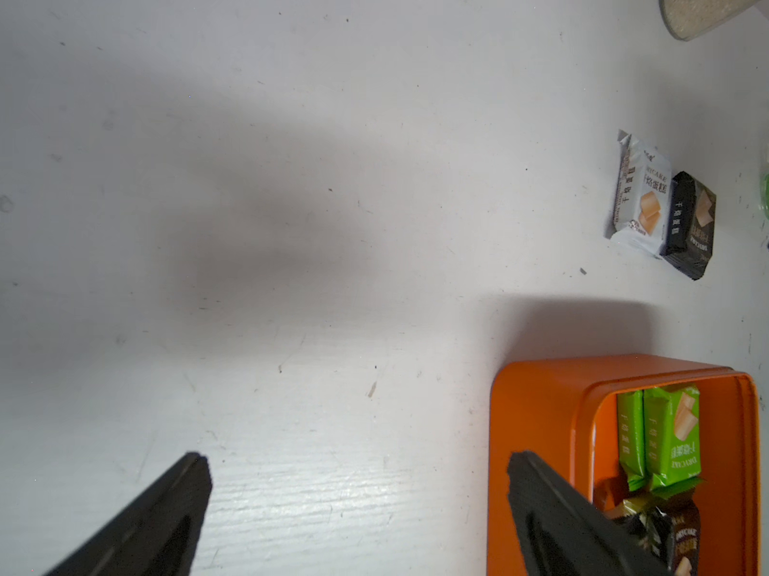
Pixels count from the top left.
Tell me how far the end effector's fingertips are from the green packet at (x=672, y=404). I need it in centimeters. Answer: 26 centimeters
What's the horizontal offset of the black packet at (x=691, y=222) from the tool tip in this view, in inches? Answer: right: 11 inches
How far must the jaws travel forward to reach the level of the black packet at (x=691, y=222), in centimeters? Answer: 21 centimeters
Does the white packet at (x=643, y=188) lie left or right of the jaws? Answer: right
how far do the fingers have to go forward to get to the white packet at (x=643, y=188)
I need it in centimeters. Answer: 19 centimeters
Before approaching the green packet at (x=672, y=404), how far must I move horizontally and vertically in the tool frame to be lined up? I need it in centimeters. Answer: right: 22 centimeters / down: 9 centimeters
